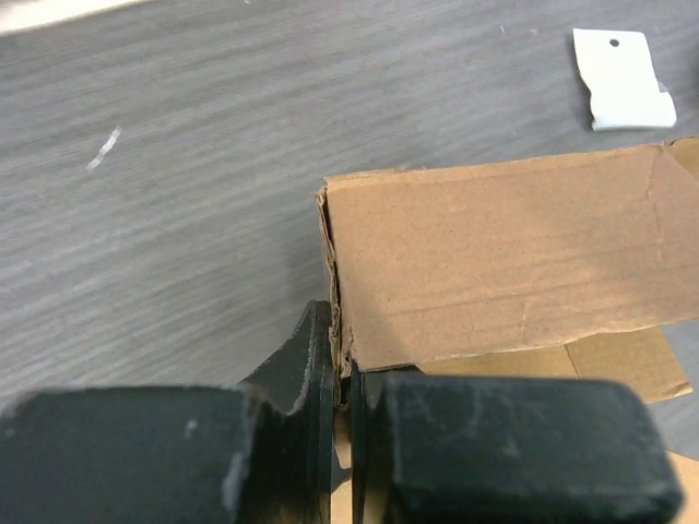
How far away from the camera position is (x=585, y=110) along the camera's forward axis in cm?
25.8

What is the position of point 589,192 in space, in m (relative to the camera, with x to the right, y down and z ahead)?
(0.066, -0.020, 0.118)

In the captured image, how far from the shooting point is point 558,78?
0.26m

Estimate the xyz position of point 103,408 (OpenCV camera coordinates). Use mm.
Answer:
(-19, 11, 33)

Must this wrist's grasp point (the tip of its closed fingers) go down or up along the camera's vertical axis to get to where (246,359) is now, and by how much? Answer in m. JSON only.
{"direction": "down", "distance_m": 0.025}

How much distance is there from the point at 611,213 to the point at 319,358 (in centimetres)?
8.6

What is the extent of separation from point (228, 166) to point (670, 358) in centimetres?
21.9

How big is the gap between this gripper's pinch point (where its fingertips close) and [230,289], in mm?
73

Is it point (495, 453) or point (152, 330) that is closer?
point (495, 453)

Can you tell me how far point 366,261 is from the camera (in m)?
0.11

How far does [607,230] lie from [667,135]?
215mm

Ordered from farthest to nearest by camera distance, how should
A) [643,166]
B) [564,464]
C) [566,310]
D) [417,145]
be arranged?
[417,145] → [643,166] → [566,310] → [564,464]

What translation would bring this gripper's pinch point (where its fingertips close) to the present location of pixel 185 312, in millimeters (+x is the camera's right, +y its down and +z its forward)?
(-72, 4, 45)

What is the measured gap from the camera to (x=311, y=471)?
0.06 metres

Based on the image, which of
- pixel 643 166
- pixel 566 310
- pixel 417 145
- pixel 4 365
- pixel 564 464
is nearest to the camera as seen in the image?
pixel 564 464

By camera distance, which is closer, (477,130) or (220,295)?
(220,295)

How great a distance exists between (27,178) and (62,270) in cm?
4.7

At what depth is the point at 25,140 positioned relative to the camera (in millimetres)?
199

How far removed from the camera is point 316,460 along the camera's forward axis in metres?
0.06

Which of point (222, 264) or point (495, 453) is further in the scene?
point (222, 264)

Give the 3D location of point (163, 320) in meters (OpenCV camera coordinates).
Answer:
(-0.084, 0.025, 0.192)

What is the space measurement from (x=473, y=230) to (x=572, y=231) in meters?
0.03

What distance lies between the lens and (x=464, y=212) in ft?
0.38

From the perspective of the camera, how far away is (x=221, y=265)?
0.661ft

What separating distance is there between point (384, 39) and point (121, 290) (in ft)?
0.64

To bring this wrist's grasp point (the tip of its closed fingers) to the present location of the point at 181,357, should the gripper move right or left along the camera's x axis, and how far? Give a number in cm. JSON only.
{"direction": "left", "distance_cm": 7.2}

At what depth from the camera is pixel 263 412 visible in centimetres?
3.9
